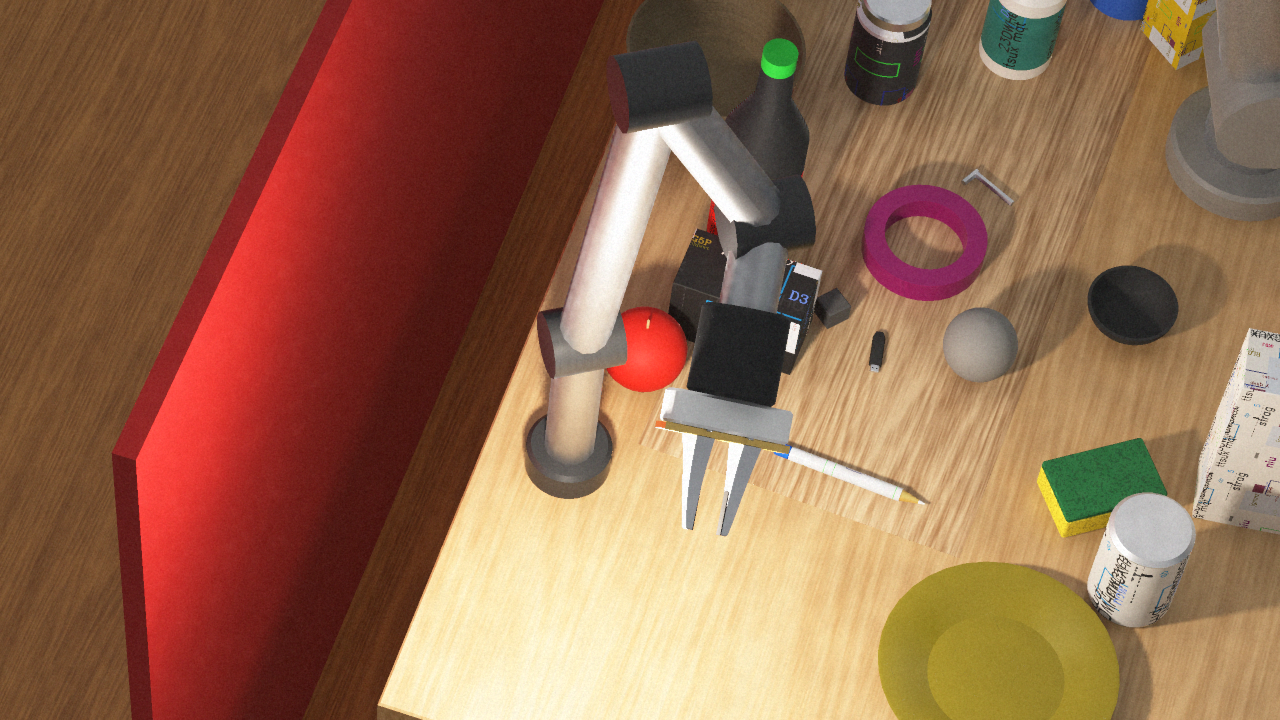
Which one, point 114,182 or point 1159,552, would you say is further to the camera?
point 114,182

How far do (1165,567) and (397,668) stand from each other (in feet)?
2.13

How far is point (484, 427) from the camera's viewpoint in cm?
423.2

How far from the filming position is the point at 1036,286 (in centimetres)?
340.4

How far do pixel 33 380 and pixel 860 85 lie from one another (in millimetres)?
1188

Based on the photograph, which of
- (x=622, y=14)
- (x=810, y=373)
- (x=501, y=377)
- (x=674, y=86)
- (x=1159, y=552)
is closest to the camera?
(x=674, y=86)

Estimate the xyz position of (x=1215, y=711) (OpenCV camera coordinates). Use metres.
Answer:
(0.489, 0.299, 3.176)

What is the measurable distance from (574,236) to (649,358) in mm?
191

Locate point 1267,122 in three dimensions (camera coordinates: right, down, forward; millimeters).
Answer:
(563, -213, 3352)

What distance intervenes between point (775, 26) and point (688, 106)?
87.7cm

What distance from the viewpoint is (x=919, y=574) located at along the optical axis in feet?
10.59

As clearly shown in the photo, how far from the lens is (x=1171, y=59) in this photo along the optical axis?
355.3 centimetres

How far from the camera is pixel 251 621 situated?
3.56m

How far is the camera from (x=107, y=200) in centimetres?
436.3

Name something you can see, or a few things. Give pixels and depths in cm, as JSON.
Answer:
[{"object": "plug", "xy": [877, 351], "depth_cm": 334.4}, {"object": "cube", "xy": [832, 308], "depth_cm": 334.5}]

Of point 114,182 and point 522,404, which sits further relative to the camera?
point 114,182

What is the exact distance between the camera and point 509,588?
318.8 centimetres

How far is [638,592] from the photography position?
319.5 centimetres
